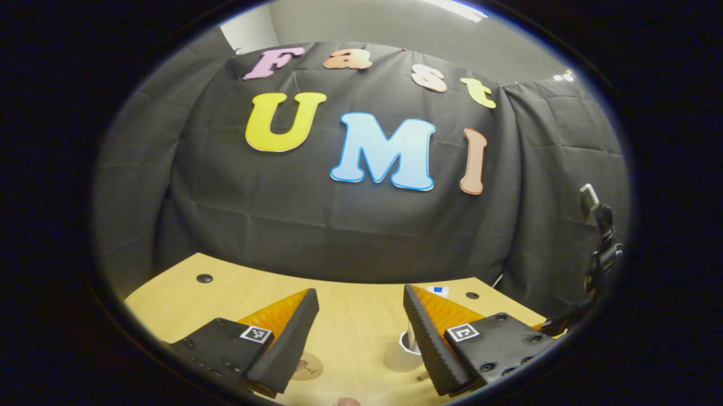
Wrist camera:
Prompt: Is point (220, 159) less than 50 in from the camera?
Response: yes

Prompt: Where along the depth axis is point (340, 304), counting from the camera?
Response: Roughly 47.5 cm from the viewpoint.

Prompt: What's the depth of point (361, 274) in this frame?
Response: Somewhere near 74.8 cm.

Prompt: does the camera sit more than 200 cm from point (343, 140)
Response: no

